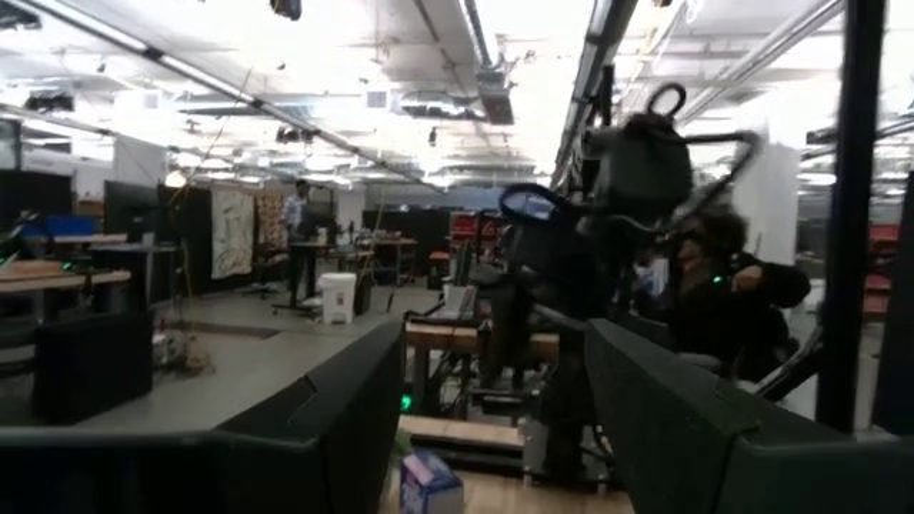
Compute the lateral displacement of the box at column 430, row 483 from the center of the fingertips.
a: 1.6 in to the right
b: 1.6 in to the left
b: 1.6 in to the left
For the box at column 430, row 483, give the up-or-down offset from the gripper's boresight in the wrist image.
a: 12.3 in up
b: 12.3 in down
b: 12.3 in down
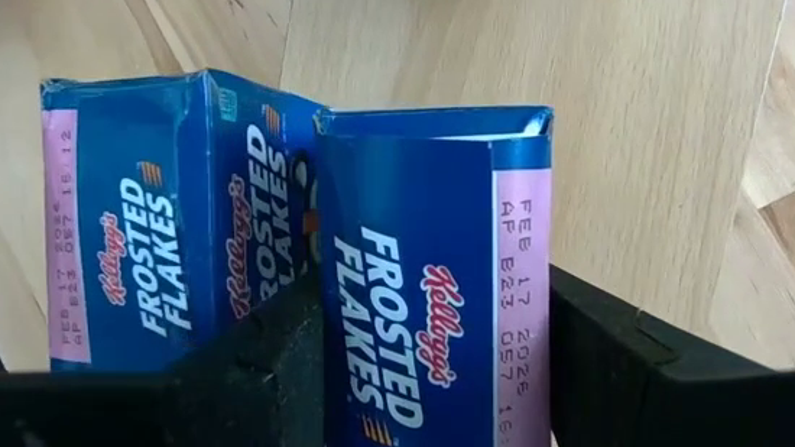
Compute the lateral displacement of the box at column 181, row 190 from the center of the fingertips.
a: 2.0 in to the left
b: 2.0 in to the right
a: 2.0 in to the left
For the box at column 181, row 190, give the up-or-down offset from the gripper's boresight in the wrist image.
a: 1.0 in up
b: 1.0 in down
a: 1.0 in up
